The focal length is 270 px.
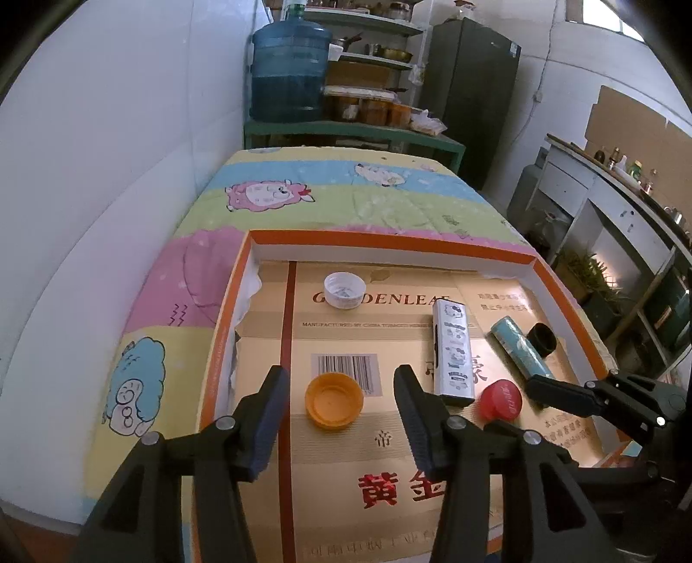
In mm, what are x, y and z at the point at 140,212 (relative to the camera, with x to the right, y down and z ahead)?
(-196, -86, 192)

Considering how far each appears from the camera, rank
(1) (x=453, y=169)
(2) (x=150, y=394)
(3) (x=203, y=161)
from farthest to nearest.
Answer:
(1) (x=453, y=169) → (3) (x=203, y=161) → (2) (x=150, y=394)

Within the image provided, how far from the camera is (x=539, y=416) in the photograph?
14.3 centimetres

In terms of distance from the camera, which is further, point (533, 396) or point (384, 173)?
point (384, 173)

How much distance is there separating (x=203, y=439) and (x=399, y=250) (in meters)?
0.205

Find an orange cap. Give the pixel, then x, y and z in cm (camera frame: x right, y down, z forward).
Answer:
[333,406], at (-0.5, 5.5, 13.1)

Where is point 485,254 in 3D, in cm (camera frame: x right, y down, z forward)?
(14.3, -4.6, 23.6)

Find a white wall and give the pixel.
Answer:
(108, 173)

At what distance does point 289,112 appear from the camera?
0.703 m

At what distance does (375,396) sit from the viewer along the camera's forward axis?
0.478 ft

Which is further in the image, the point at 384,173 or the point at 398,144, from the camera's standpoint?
the point at 398,144

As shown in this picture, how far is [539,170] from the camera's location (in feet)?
3.589

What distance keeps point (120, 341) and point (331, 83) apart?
39.69 inches

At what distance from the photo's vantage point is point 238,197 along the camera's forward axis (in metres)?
0.315

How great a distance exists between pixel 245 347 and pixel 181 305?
0.076 meters

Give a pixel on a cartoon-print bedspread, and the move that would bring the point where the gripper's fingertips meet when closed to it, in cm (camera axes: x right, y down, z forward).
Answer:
(337, 195), offset (-0.6, -17.6, 20.7)

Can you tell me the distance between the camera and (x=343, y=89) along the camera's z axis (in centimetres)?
71.7

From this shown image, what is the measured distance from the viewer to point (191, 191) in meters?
0.322

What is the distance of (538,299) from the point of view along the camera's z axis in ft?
0.762

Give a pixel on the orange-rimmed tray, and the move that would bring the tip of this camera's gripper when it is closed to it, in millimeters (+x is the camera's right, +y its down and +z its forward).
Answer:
[381, 238], offset (33, -87, 88)

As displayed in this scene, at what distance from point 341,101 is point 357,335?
919mm
